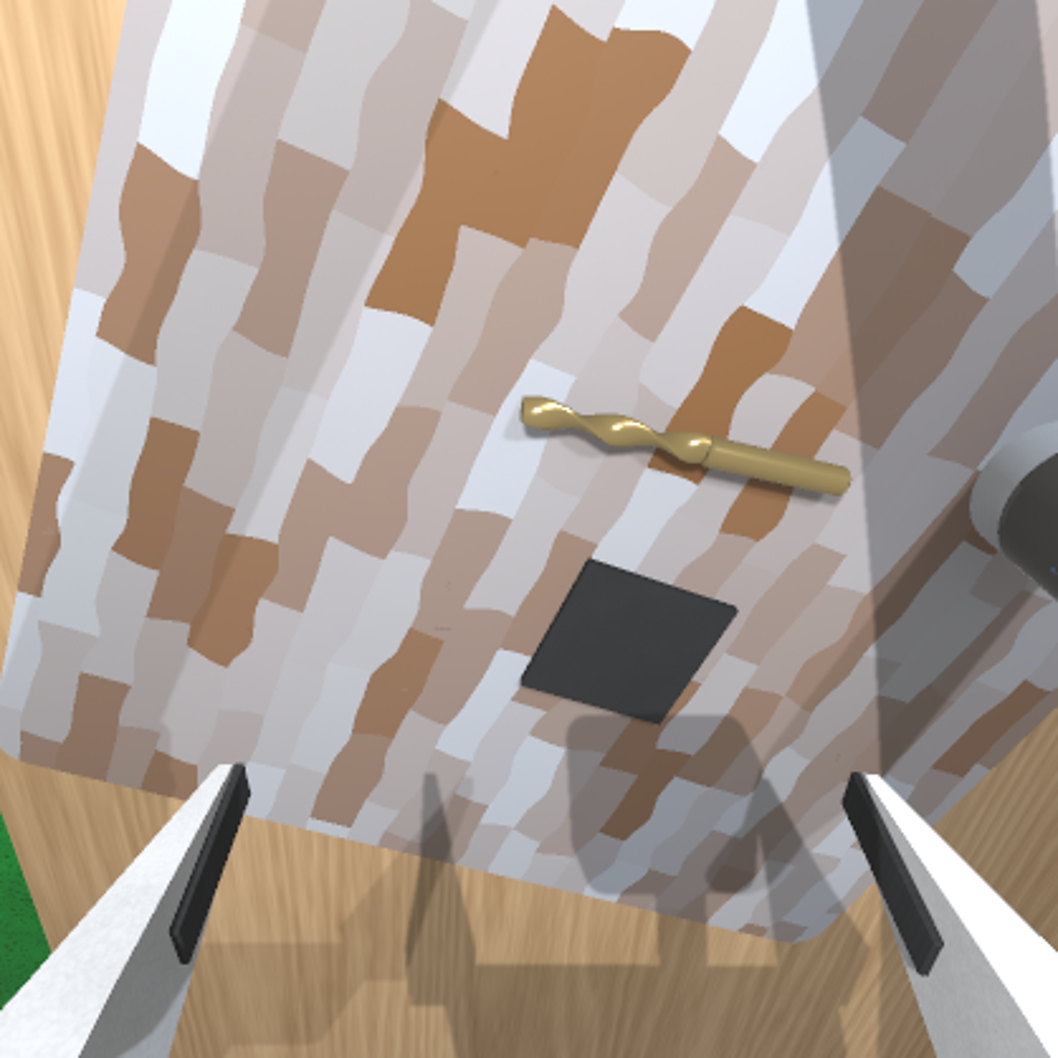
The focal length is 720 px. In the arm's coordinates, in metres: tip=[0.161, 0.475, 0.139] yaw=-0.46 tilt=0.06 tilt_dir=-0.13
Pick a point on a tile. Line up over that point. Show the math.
Tile: pixel (626, 641)
Spot straight below the gripper: (510, 469)
Offset right in the image ≈ 0.043 m
Offset up in the image ≈ -0.070 m
Image right, in the arm's axes = (cos(yaw), sin(yaw)) = (cos(-0.46), sin(-0.46)) = (0.896, -0.444)
Image up, in the arm's axes = (-sin(yaw), cos(yaw)) = (0.444, 0.896)
Move = offset right * image right + offset up * image up = 0.043 * (0.896, -0.444) + (-0.070) * (0.444, 0.896) = (0.007, -0.082) m
Goal = tip + move = (0.161, 0.475) + (0.007, -0.082) = (0.168, 0.393) m
Distance to move = sqrt(0.007^2 + (-0.082)^2) = 0.082 m
Lined up before the move (within 0.02 m)? 0.082 >= 0.02, so no
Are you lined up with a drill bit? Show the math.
Drill bit: pixel (692, 446)
Spot straight below the gripper: (510, 469)
Offset right in the image ≈ 0.056 m
Offset up in the image ≈ 0.011 m
Image right, in the arm's axes = (cos(yaw), sin(yaw)) = (cos(-0.46), sin(-0.46)) = (0.896, -0.444)
Image up, in the arm's axes = (-sin(yaw), cos(yaw)) = (0.444, 0.896)
Move = offset right * image right + offset up * image up = 0.056 * (0.896, -0.444) + 0.011 * (0.444, 0.896) = (0.055, -0.015) m
Goal = tip + move = (0.161, 0.475) + (0.055, -0.015) = (0.216, 0.460) m
Distance to move = sqrt(0.055^2 + (-0.015)^2) = 0.057 m
Lined up (within 0.02 m)? 0.057 >= 0.02, so no
